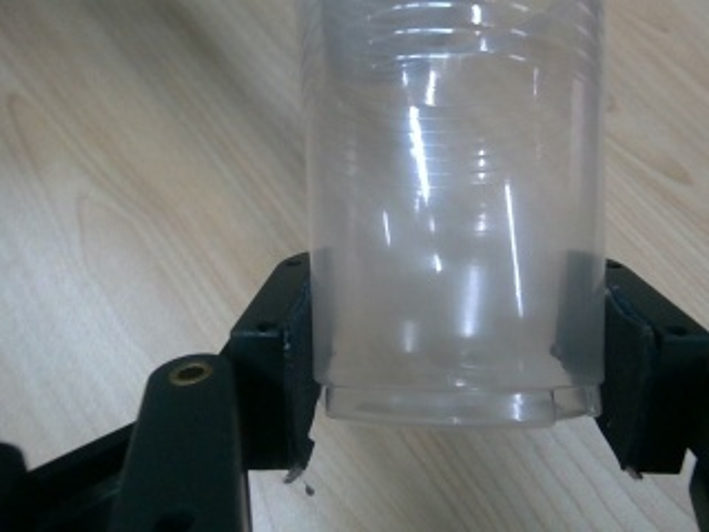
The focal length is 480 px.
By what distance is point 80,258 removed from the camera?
0.642 ft

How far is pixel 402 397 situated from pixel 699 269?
0.192 meters

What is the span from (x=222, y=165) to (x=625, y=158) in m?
0.184

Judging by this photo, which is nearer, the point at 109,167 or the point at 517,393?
the point at 517,393

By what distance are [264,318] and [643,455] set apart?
0.207ft

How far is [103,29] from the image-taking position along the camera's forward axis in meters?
0.231

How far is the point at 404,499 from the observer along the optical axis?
6.65 inches

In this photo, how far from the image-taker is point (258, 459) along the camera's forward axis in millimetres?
78

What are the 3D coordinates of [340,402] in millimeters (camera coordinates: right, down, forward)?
(-2, 22, 78)

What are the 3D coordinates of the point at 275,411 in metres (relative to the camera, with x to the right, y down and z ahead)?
(-0.012, 0.022, 0.074)

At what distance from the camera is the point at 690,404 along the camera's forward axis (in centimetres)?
6.8

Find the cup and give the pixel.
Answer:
(457,167)

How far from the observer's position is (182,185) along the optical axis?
0.678ft

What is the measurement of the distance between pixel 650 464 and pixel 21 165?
9.38 inches

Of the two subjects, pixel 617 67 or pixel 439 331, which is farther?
pixel 617 67

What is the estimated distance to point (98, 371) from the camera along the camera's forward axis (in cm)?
18.2

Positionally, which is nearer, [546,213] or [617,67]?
[546,213]

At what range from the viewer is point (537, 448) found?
6.87 inches
